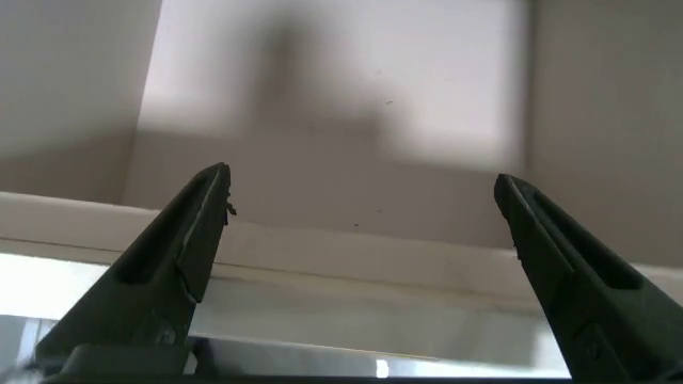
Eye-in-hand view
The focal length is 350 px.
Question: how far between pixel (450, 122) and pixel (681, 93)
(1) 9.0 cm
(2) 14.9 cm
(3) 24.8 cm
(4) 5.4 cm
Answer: (2)

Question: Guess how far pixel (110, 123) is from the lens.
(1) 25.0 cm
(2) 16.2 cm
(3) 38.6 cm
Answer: (1)

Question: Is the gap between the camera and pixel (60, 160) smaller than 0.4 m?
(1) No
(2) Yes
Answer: (2)

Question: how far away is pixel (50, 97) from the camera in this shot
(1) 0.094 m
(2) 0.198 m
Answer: (2)

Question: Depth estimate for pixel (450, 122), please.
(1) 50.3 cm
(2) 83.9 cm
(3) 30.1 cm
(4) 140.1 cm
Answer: (3)

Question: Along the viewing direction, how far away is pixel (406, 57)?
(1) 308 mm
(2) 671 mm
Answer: (1)

